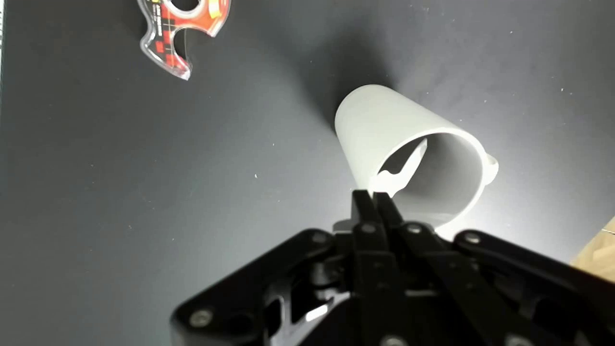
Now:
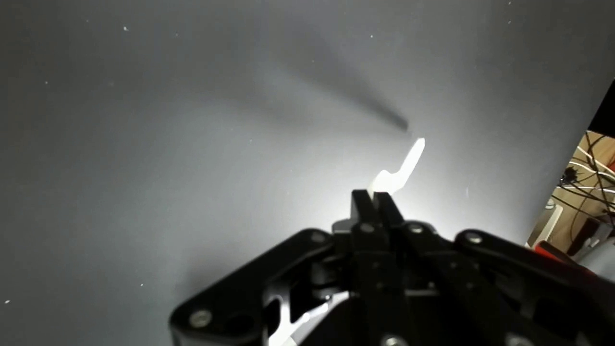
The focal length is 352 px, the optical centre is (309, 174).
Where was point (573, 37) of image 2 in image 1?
out of view
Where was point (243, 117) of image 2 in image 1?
out of view
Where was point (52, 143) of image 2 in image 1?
out of view
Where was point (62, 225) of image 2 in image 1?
out of view
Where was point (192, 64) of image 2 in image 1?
out of view
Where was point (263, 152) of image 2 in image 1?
out of view
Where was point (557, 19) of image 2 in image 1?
out of view
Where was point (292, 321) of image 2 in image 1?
moved
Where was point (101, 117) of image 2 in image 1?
out of view
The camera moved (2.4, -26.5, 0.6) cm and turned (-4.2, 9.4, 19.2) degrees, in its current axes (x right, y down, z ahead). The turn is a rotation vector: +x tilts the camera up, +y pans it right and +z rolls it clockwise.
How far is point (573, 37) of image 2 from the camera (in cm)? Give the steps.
In image 1: out of view, so can't triangulate
Depth ≈ 32.8 cm
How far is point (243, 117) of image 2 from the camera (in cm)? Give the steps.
In image 1: out of view, so can't triangulate
Depth ≈ 21.5 cm
